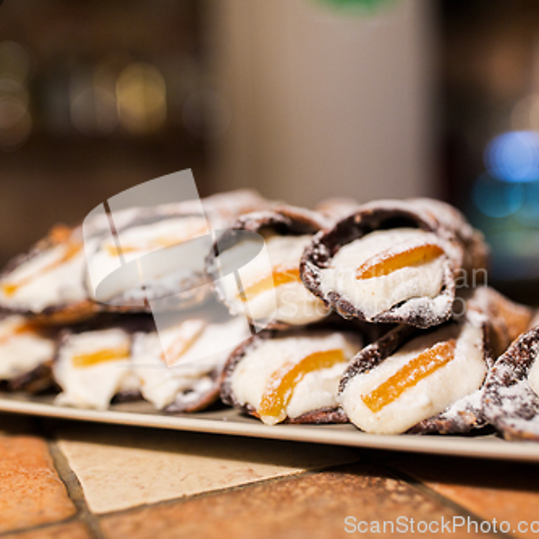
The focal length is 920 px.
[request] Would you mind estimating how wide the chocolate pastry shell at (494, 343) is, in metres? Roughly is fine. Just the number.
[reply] 0.05
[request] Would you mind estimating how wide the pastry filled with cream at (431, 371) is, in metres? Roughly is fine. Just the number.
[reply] 0.06
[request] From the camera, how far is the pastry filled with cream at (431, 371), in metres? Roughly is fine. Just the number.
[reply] 0.41
